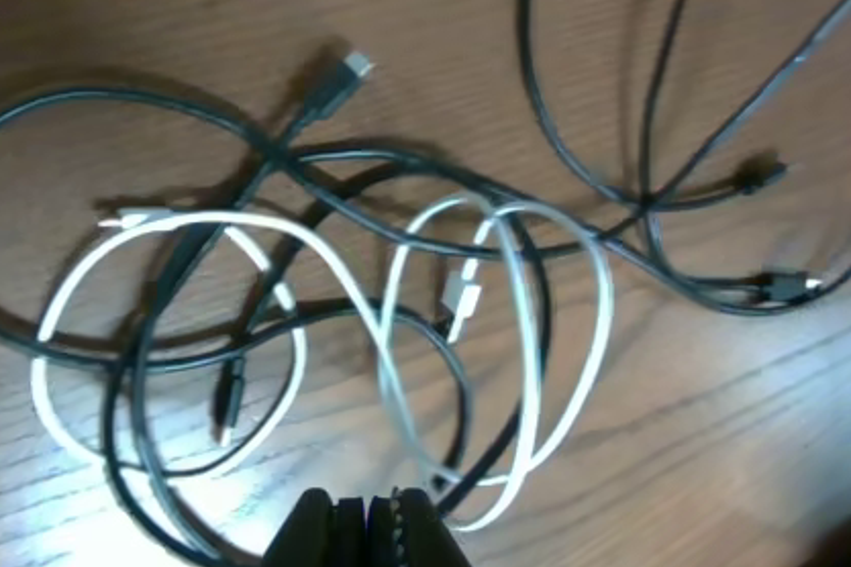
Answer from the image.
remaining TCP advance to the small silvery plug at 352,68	0.167 m
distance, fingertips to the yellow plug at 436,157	yellow plug not found
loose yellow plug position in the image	not in frame
